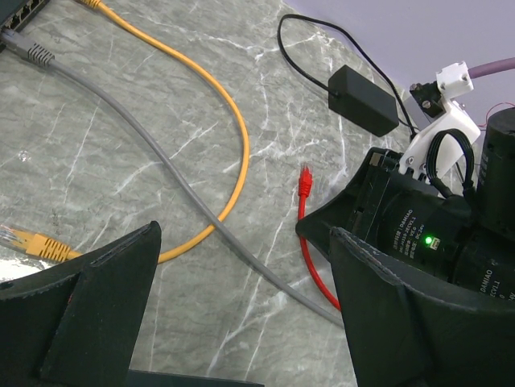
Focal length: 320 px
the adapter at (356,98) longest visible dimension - 11.8 cm.
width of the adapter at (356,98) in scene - 6.3 cm.
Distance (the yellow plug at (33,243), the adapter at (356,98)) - 39.0 cm.
